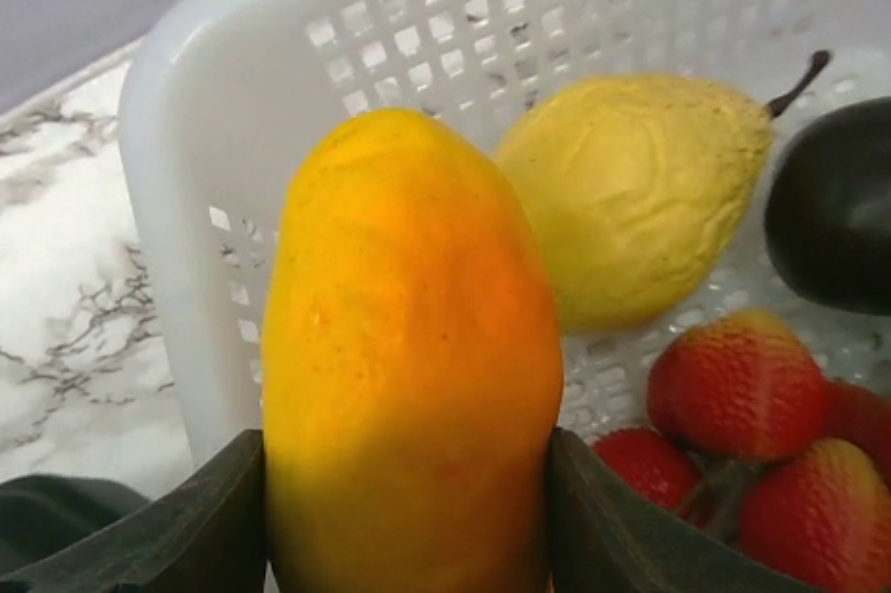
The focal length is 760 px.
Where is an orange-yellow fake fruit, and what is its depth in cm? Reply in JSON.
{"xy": [412, 364], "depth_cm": 11.7}
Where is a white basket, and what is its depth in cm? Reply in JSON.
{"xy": [455, 0], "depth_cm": 20.2}
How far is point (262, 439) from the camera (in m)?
0.14
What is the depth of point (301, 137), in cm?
22.0
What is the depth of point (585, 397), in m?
0.25
